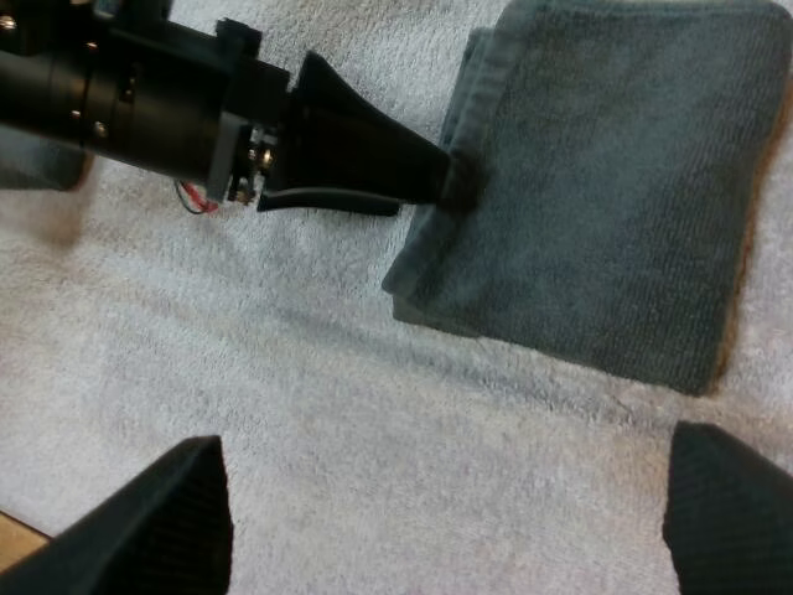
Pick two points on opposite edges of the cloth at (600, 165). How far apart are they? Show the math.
Actual size ≈ 14.3 cm
Endpoints: (446, 126), (750, 203)
Size in pixels = sqrt((750 - 446)^2 + (203 - 126)^2) = 314 px
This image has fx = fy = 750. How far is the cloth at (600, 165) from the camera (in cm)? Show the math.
Depth = focal length * actual size / size in pixels = 750 * 14.3 / 314 = 34.2 cm
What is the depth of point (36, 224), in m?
0.51
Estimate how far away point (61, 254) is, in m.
0.49
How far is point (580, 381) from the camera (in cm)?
32.4
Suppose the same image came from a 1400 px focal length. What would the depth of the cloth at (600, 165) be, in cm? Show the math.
Depth = focal length * actual size / size in pixels = 1400 * 14.3 / 314 = 63.8 cm
